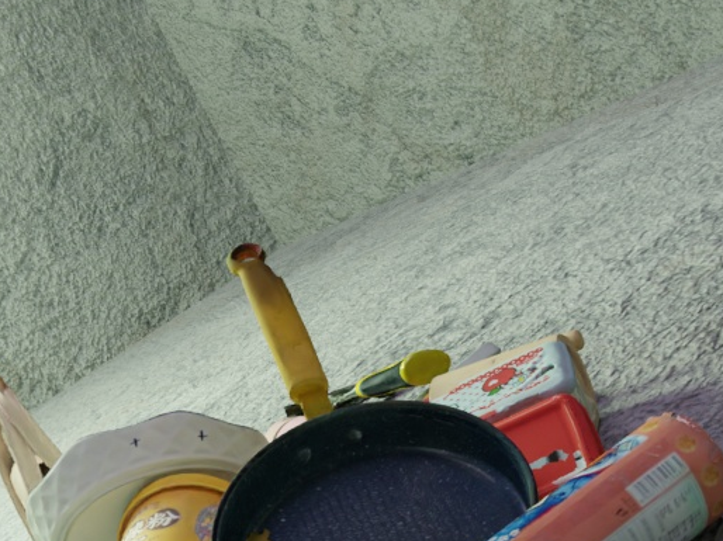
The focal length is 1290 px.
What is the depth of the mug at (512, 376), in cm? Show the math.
Endpoints: (426, 399), (582, 362)
Physical size: about 12.2 cm
Size in the image = sqrt((582 - 426)^2 + (399 - 362)^2) = 160 px
Distance from the camera = focal length * physical size / size in the image = 1290 * 12.2 / 160 = 98.4 cm
